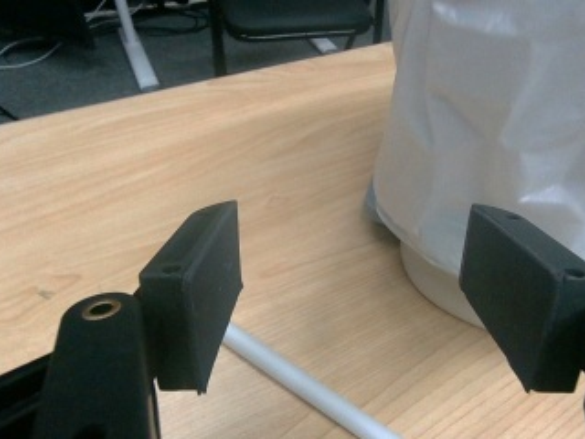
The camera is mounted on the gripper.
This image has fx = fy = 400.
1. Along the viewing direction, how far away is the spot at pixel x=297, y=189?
About 12.8 in.
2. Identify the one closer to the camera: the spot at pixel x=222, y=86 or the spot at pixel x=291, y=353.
The spot at pixel x=291, y=353.
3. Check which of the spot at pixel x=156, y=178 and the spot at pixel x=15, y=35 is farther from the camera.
The spot at pixel x=15, y=35.
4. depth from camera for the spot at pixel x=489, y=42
About 4.8 in.
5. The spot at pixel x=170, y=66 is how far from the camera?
About 62.8 in.
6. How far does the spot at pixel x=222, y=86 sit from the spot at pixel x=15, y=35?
About 67.7 in.
